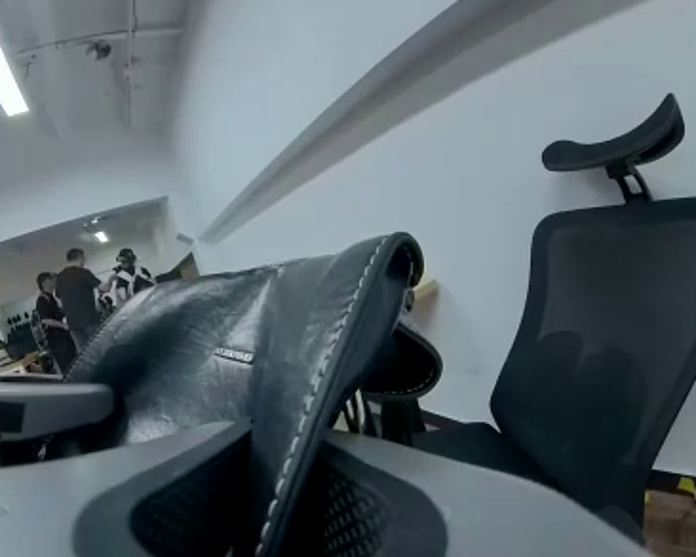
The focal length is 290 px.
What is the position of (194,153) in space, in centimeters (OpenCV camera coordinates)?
(-129.9, -114.4, 218.4)

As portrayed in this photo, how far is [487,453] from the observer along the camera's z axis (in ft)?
2.100

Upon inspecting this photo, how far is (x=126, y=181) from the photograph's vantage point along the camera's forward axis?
2.579 m

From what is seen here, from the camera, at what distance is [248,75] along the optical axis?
50.73 inches

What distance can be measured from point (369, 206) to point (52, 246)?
4.433 metres

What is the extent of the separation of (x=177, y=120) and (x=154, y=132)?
893 mm

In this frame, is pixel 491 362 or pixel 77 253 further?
pixel 77 253

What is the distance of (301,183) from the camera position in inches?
60.04

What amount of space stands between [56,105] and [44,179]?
2.798 feet

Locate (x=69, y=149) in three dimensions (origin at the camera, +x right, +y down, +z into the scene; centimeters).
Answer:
(-302.4, -155.4, 211.4)

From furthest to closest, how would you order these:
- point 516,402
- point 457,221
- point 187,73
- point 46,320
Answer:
point 46,320, point 187,73, point 457,221, point 516,402

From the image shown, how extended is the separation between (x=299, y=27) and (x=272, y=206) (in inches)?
42.38

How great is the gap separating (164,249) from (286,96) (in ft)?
12.040

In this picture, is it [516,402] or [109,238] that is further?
[109,238]

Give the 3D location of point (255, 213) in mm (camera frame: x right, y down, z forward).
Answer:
(-663, -486, 2015)

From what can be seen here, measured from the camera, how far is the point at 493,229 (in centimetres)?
88.9

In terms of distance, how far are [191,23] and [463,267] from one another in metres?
2.411

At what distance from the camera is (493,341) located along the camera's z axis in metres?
0.984

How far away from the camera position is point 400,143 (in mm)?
1030

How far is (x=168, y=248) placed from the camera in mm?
3656

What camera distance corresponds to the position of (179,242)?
325.9cm

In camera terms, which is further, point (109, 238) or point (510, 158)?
point (109, 238)

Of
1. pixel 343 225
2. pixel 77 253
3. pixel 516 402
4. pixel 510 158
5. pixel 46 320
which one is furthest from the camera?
pixel 77 253
